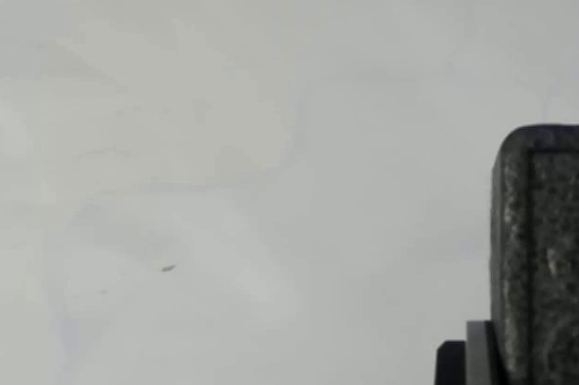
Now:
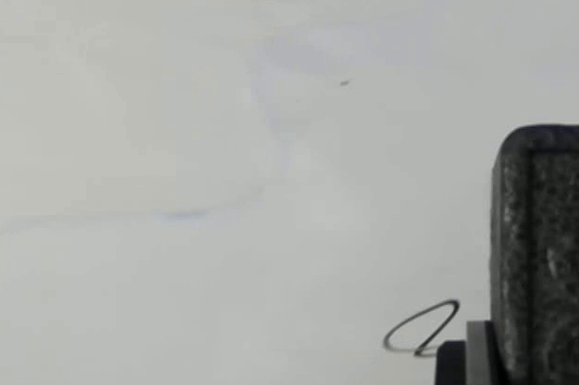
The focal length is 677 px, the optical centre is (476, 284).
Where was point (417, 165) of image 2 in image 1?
[234, 380]
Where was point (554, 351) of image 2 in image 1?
moved
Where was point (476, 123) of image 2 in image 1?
[316, 322]
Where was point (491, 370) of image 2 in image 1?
on the gripper
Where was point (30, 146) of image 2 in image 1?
out of view
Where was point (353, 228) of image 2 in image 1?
out of view
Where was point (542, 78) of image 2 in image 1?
[402, 263]
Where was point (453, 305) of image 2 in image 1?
out of view
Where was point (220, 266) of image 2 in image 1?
out of view
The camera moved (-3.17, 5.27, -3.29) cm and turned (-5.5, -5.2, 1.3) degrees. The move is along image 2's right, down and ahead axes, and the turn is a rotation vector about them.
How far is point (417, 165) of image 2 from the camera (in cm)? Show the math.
Match in image 1: (234, 380)
Lens distortion: small
Corrected for the turn = (234, 380) rotated by (5.5, 5.2, -1.3) degrees = (305, 317)
Parallax in y = 317 - 165 = 152 px
Pixels from centre = 317 - 284 = 33 px
Depth = (focal length * move down - pixels from centre * move ahead) / parallax = (677 * 5.27 - 33 * (-3.29)) / 152 = (3567.79 - (-108.57)) / 152 = 3676.36 / 152 = 24.2 cm
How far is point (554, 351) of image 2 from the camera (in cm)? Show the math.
Match in image 1: it moved, so can't triangulate
Depth: about 14.3 cm
